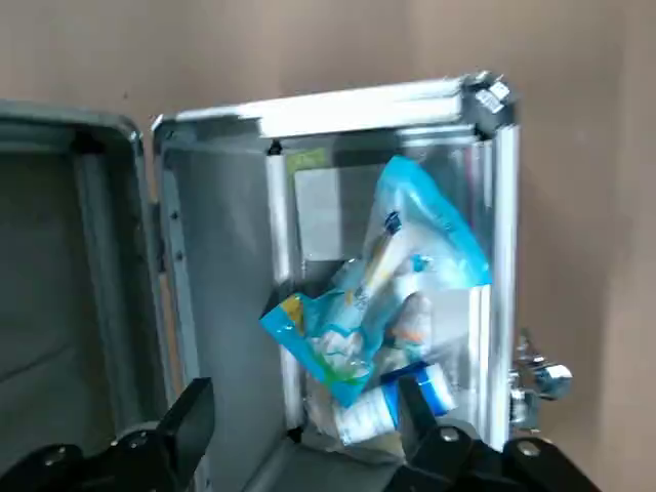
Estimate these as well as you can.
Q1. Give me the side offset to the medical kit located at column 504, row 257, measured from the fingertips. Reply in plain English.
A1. The left-right offset of the medical kit located at column 504, row 257 with respect to the end effector is 0.072 meters to the right.

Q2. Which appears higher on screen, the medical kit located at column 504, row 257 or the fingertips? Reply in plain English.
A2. In the 2D image, the medical kit located at column 504, row 257 appears higher than the fingertips.

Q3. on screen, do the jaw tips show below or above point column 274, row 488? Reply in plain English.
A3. In the image, the jaw tips are above point column 274, row 488.

